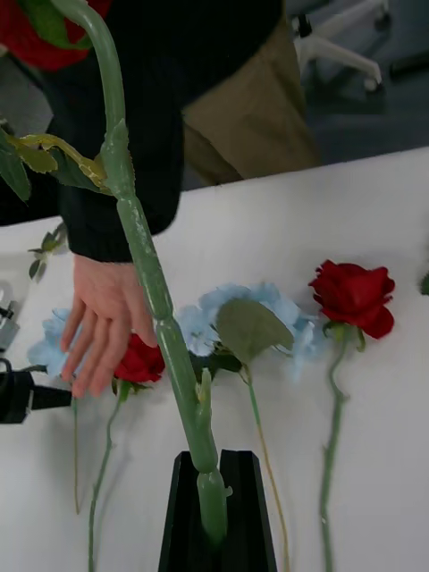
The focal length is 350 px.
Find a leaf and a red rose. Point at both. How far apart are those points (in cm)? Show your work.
Leaf: pixel (246, 331), depth ≈ 36.1 cm
Red rose: pixel (353, 295), depth ≈ 34.1 cm
Offset in the image plane ≈ 10.9 cm
Depth offset = 36.1 - 34.1 = 2.0 cm
Straight-line distance = √(offset in the image plane² + depth offset²) = √(10.9² + 2.0²) = 11.1 cm
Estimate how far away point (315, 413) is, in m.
0.374
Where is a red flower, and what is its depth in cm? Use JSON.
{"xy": [138, 362], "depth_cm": 44.8}
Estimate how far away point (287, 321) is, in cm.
37.0
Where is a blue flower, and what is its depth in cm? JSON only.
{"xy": [198, 334], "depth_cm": 37.8}
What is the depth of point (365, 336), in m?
0.380
